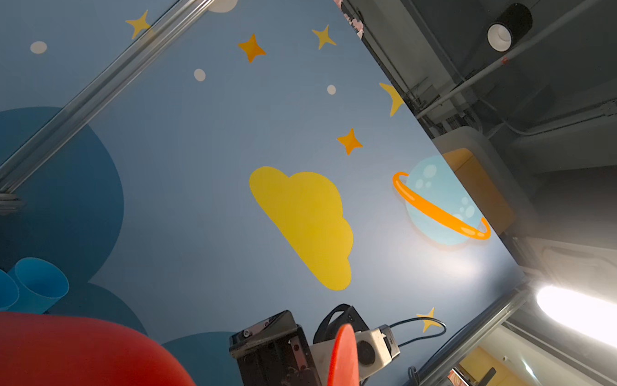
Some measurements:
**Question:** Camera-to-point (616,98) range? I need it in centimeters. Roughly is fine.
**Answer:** 214

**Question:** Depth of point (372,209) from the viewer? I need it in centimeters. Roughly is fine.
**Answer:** 79

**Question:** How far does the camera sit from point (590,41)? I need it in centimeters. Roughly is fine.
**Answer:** 231

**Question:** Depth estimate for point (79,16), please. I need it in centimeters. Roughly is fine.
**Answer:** 58

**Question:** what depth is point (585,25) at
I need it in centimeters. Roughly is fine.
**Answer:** 228

